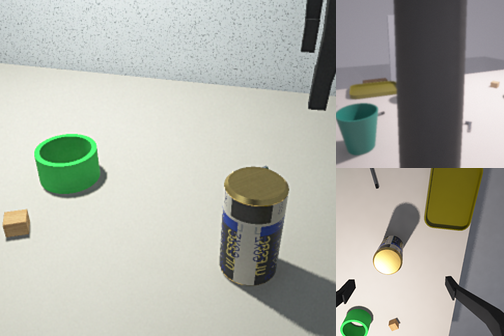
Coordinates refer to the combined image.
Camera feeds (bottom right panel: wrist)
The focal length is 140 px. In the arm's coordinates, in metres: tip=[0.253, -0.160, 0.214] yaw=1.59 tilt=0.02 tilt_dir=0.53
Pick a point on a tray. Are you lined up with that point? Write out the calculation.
Tray: pixel (452, 192)
Going straight down, the gripper lands at: (403, 235)
Offset right in the picture ≈ 0.138 m
Offset up in the picture ≈ 0.114 m
Picture right, in the arm's axes = (cos(yaw), sin(yaw)) = (cos(1.59), sin(1.59)) = (-0.019, 1.000)
Picture up, in the arm's axes = (-sin(yaw), cos(yaw)) = (-1.000, -0.019)
Move = offset right * picture right + offset up * picture up = 0.138 * (-0.019, 1.000) + 0.114 * (-1.000, -0.019) = (-0.117, 0.136) m
Goal = tip + move = (0.253, -0.160) + (-0.117, 0.136) = (0.136, -0.024) m
Length of the move = sqrt((-0.117)^2 + 0.136^2) = 0.179 m
Lined up (within 0.02 m)? 0.179 >= 0.02, so no
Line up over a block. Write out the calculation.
Block: pixel (393, 325)
Going straight down, the gripper lands at: (403, 235)
Offset right in the picture ≈ -0.047 m
Offset up in the picture ≈ -0.318 m
Picture right, in the arm's axes = (cos(yaw), sin(yaw)) = (cos(1.59), sin(1.59)) = (-0.019, 1.000)
Picture up, in the arm's axes = (-sin(yaw), cos(yaw)) = (-1.000, -0.019)
Move = offset right * picture right + offset up * picture up = -0.047 * (-0.019, 1.000) + (-0.318) * (-1.000, -0.019) = (0.319, -0.041) m
Goal = tip + move = (0.253, -0.160) + (0.319, -0.041) = (0.572, -0.201) m
Length of the move = sqrt(0.319^2 + (-0.041)^2) = 0.322 m
Already lined up (within 0.02 m)? 0.322 >= 0.02, so no
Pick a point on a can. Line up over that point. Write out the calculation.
Can: pixel (389, 256)
Going straight down, the gripper lands at: (403, 235)
Offset right in the picture ≈ -0.030 m
Offset up in the picture ≈ -0.017 m
Picture right, in the arm's axes = (cos(yaw), sin(yaw)) = (cos(1.59), sin(1.59)) = (-0.019, 1.000)
Picture up, in the arm's axes = (-sin(yaw), cos(yaw)) = (-1.000, -0.019)
Move = offset right * picture right + offset up * picture up = -0.030 * (-0.019, 1.000) + (-0.017) * (-1.000, -0.019) = (0.018, -0.030) m
Goal = tip + move = (0.253, -0.160) + (0.018, -0.030) = (0.271, -0.190) m
Length of the move = sqrt(0.018^2 + (-0.030)^2) = 0.035 m
Already lined up (within 0.02 m)? 0.035 >= 0.02, so no
